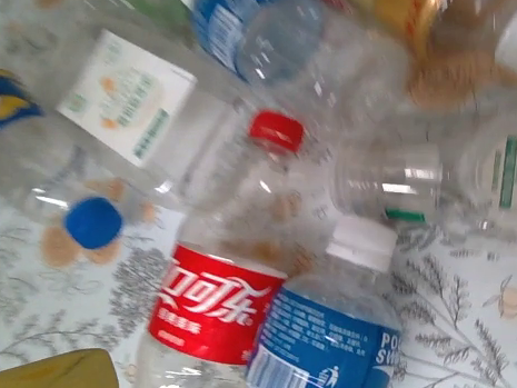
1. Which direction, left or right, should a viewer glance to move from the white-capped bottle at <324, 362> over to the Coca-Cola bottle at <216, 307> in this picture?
left
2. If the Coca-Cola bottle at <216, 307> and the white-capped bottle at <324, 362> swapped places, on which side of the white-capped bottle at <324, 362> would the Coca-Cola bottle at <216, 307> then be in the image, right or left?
right
